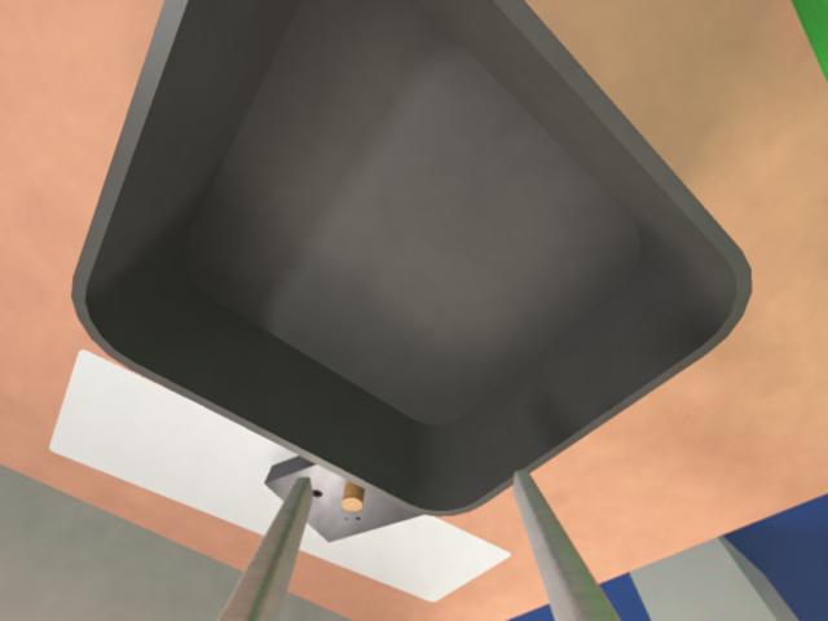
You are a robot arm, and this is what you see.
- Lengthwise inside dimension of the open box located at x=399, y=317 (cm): 35.7
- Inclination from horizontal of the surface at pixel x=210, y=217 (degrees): 0
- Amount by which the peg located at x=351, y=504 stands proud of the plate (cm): 2.3
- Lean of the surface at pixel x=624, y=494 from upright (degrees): 90
